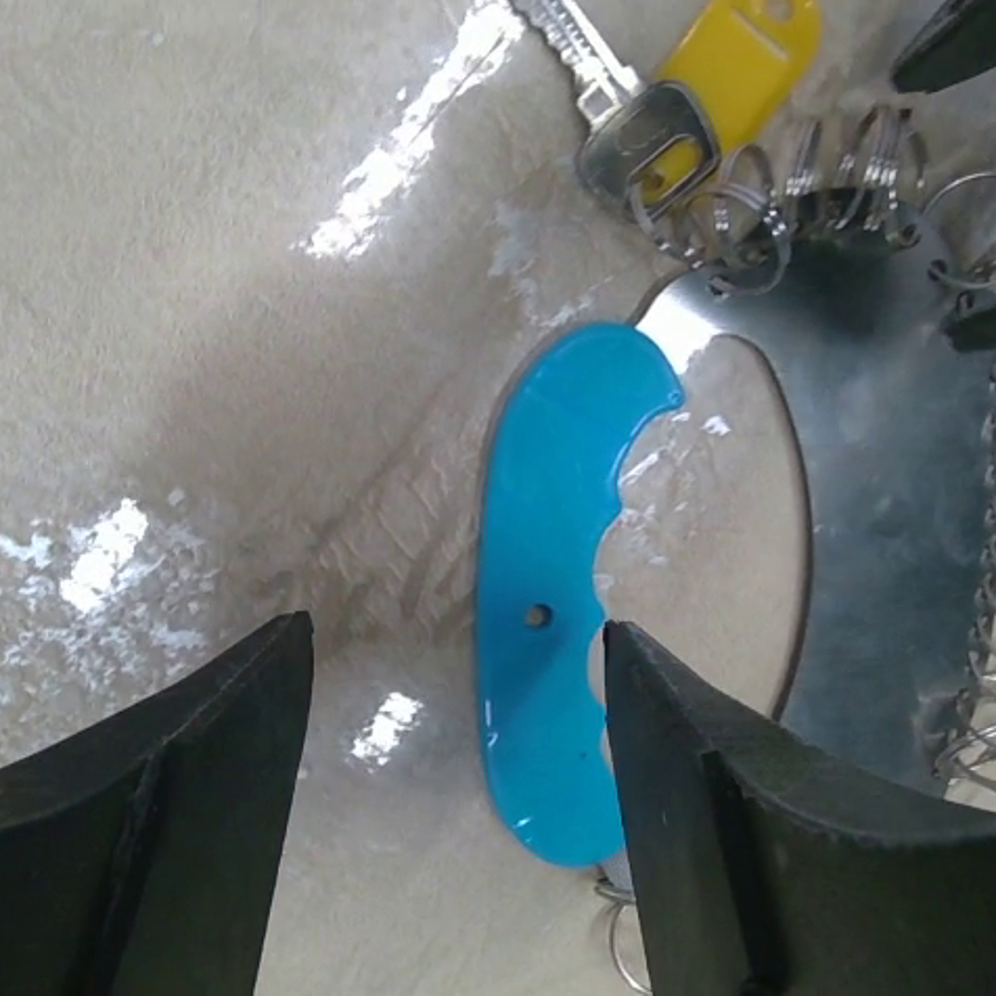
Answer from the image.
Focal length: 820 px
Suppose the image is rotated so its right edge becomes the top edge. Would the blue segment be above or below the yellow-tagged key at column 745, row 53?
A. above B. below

B

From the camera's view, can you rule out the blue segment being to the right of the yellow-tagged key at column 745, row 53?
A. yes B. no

A

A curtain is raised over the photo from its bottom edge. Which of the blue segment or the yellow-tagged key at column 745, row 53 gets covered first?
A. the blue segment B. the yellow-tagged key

A

